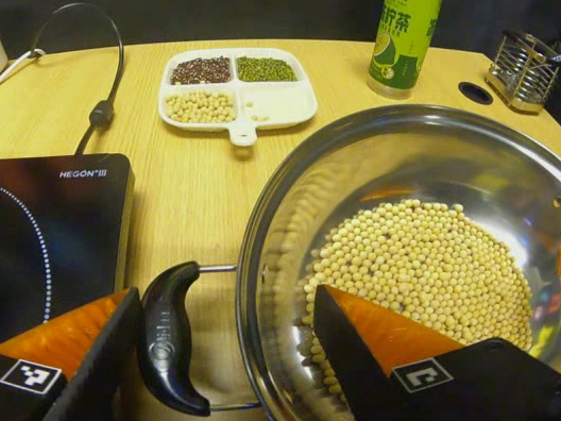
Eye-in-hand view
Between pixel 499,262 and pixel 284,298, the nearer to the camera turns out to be pixel 284,298.
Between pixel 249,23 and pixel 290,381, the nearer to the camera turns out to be pixel 290,381.
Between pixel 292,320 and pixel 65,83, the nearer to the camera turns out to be pixel 292,320.
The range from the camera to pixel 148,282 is 20 cm.
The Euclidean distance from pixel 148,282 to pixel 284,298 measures 9 cm.
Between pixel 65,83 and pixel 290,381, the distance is 41 cm.
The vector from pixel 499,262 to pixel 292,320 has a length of 17 cm.
